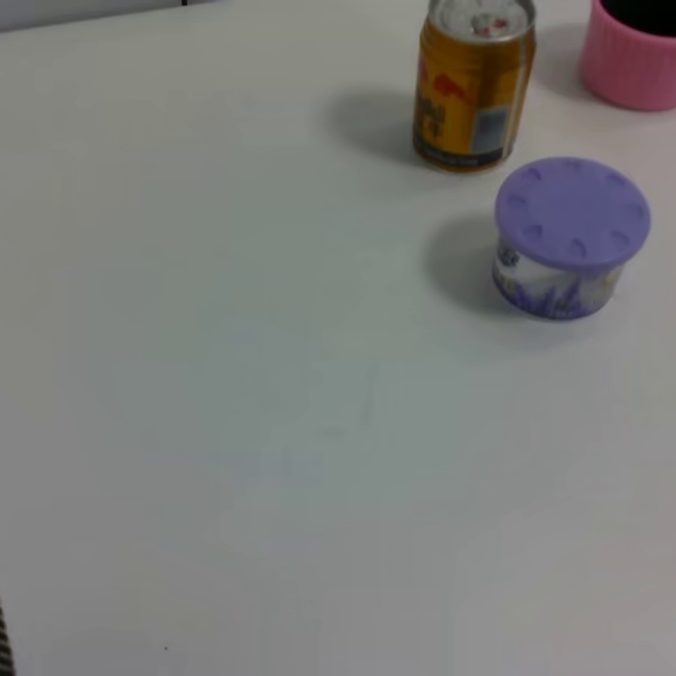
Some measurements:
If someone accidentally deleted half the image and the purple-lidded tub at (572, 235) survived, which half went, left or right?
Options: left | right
left

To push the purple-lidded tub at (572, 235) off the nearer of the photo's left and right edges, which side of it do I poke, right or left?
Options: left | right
left

